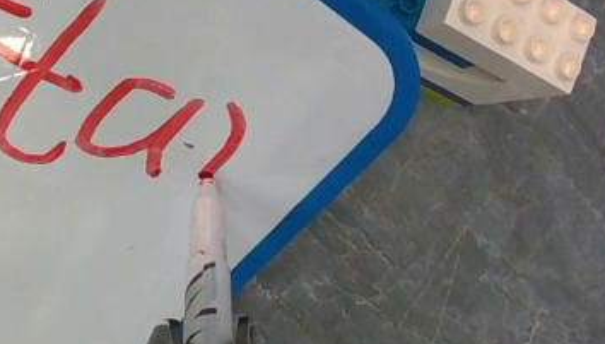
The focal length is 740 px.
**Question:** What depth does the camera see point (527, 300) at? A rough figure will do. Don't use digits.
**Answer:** Forty centimetres

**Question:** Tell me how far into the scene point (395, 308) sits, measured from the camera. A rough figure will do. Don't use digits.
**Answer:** Thirty-six centimetres

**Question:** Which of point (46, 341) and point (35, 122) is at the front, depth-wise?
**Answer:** Point (35, 122)

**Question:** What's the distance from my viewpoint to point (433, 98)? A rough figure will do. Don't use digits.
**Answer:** Thirty-seven centimetres

